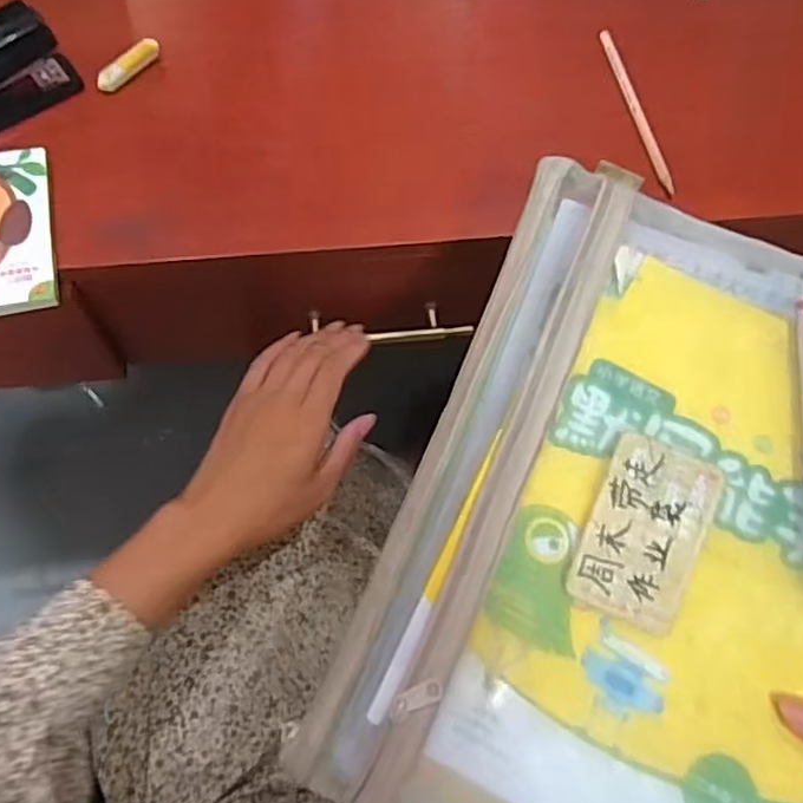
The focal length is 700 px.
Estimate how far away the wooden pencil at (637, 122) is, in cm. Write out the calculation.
Edges: (601, 31), (673, 198)
True size across the line of sight: about 14.0 cm
Size in the image = sqrt((673 - 601)^2 + (198 - 31)^2) = 182 px
Depth = focal length * true size / size in the image = 700 * 14.0 / 182 = 53.8 cm
